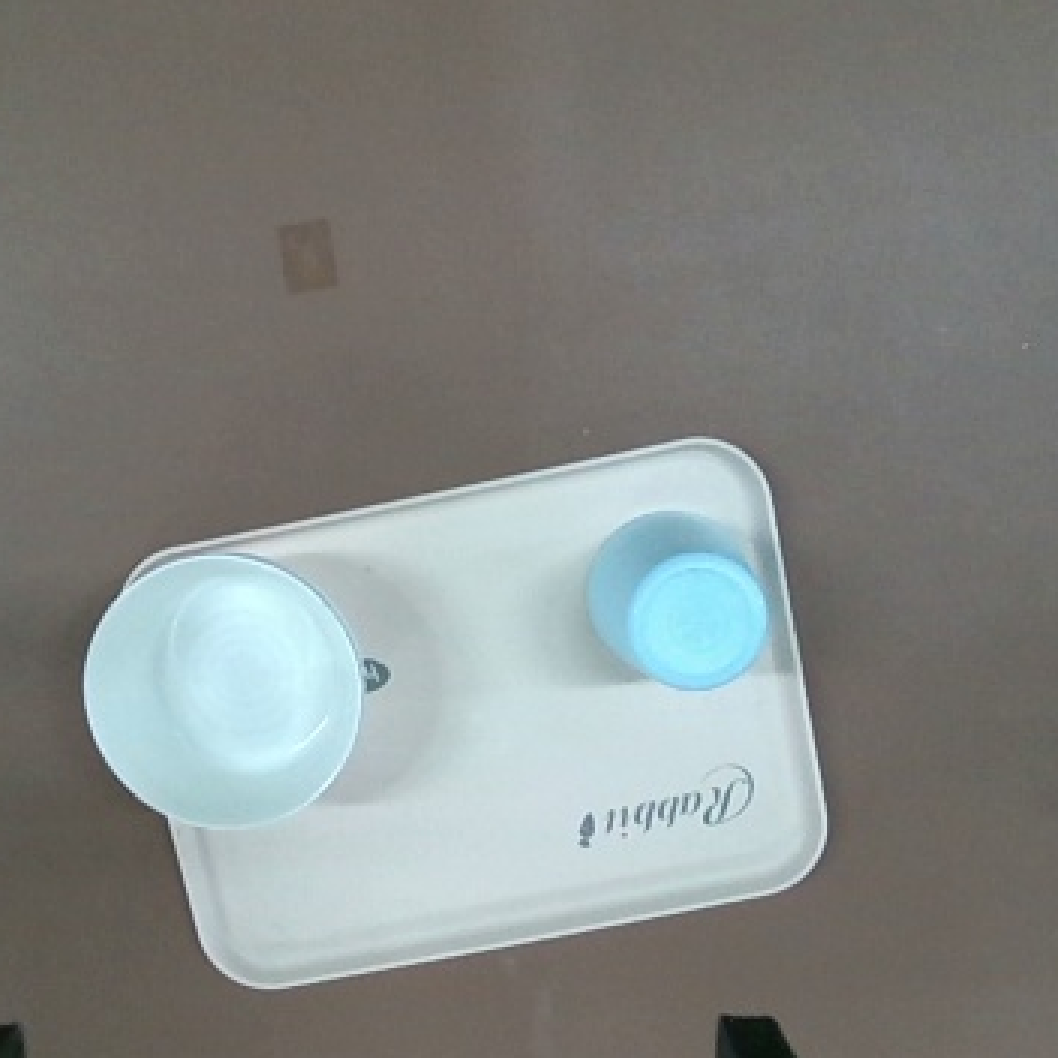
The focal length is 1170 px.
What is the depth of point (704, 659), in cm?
46.0
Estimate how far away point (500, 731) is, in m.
0.55
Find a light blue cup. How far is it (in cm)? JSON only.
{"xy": [677, 605], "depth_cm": 45.4}
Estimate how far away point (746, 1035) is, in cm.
14.3
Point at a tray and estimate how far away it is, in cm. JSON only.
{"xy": [533, 791], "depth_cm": 55.6}
